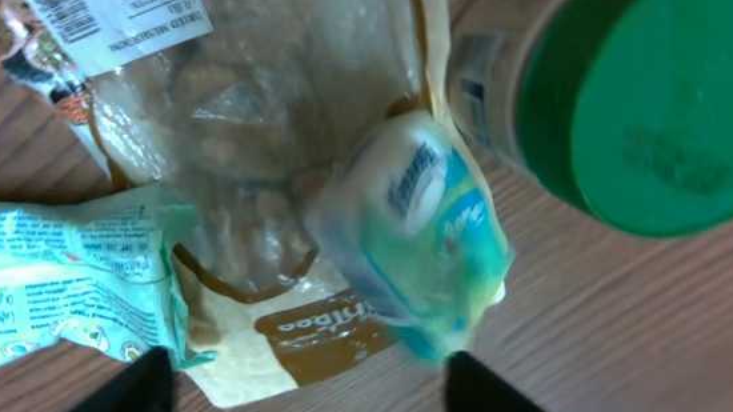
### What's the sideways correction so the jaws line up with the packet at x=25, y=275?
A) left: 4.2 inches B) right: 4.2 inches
A)

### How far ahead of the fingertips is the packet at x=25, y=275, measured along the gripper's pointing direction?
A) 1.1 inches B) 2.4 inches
B)

